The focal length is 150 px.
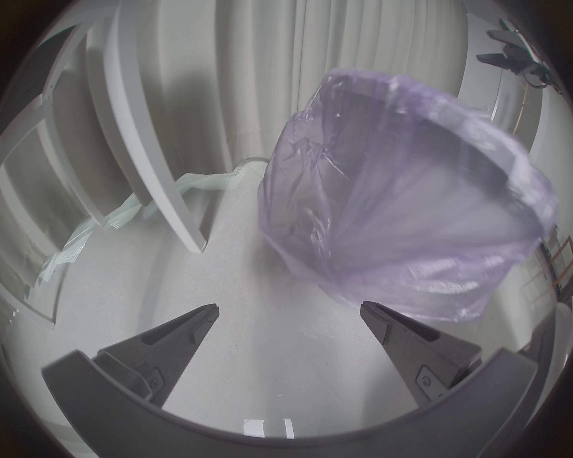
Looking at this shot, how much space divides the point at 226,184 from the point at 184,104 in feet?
0.747

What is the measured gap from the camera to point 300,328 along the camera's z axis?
193 mm

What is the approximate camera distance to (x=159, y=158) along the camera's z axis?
135 mm

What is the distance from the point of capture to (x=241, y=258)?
0.859ft

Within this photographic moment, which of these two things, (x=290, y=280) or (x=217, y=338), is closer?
(x=217, y=338)

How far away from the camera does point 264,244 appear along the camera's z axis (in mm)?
286

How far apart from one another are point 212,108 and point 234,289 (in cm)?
36.1

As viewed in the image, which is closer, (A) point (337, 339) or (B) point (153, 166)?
(B) point (153, 166)

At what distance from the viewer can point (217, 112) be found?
0.885 feet

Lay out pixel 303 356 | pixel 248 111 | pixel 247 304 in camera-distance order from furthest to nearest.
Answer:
pixel 248 111 → pixel 247 304 → pixel 303 356

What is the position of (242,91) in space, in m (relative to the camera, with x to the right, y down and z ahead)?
(-0.106, -0.344, 0.300)

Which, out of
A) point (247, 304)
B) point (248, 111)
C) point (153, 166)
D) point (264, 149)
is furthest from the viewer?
point (264, 149)

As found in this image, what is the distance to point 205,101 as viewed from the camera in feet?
0.811

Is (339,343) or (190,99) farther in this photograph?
(190,99)

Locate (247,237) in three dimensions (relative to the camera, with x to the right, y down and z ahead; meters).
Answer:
(-0.072, 0.016, 0.292)

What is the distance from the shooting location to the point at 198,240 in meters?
0.245

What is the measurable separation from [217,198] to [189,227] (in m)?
0.166

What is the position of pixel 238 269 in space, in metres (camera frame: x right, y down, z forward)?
(-0.078, 0.068, 0.248)

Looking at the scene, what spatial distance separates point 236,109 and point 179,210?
0.308 meters

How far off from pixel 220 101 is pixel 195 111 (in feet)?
0.213

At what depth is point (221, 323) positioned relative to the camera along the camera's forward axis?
0.191m

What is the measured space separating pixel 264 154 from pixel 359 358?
520mm

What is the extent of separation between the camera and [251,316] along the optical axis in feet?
0.660
